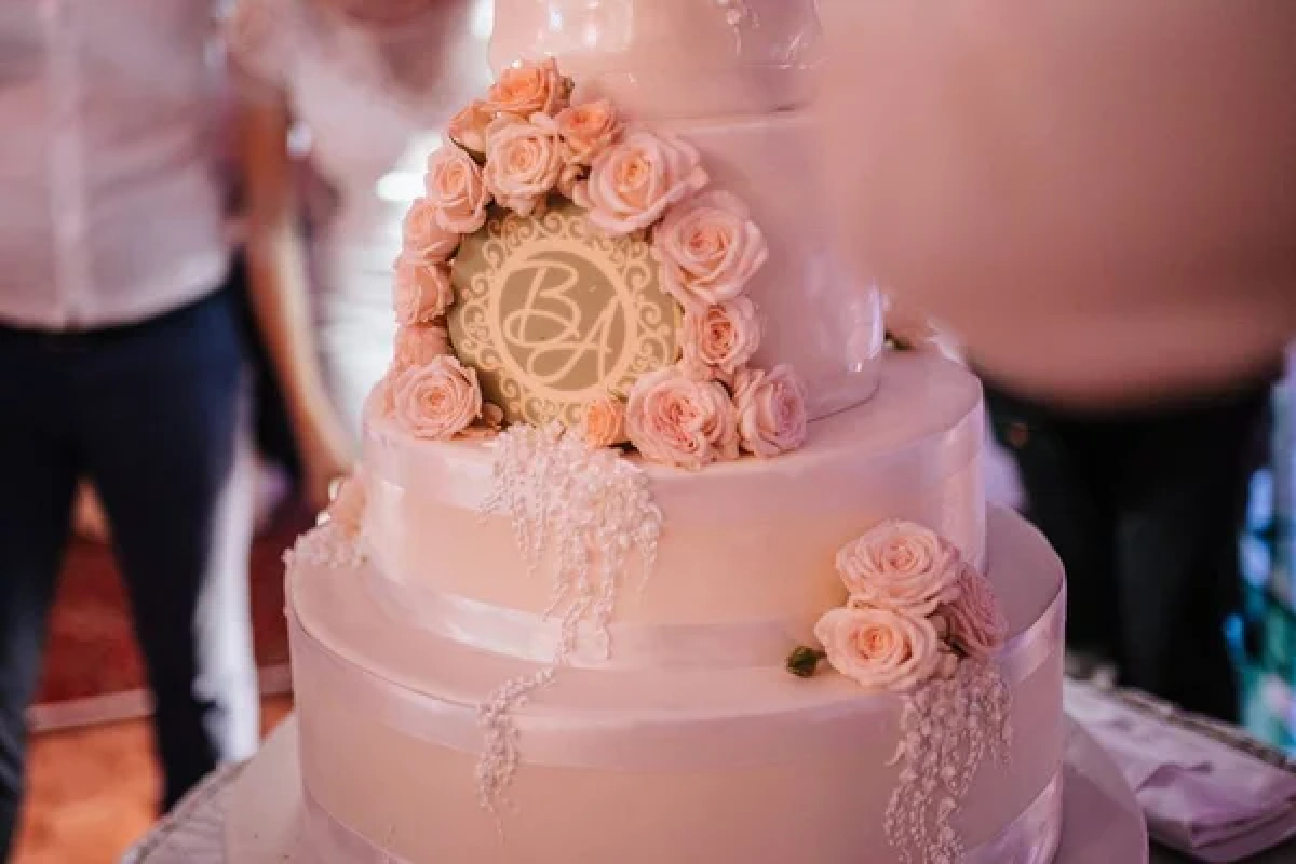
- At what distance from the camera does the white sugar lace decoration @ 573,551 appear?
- 998 millimetres
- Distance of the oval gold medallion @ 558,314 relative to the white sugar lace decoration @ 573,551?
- 121 millimetres
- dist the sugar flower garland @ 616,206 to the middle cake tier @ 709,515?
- 157 millimetres
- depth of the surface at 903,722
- 980 millimetres
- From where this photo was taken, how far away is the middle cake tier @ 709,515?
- 990 millimetres
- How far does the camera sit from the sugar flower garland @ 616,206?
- 988 millimetres
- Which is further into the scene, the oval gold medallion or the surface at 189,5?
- the surface at 189,5
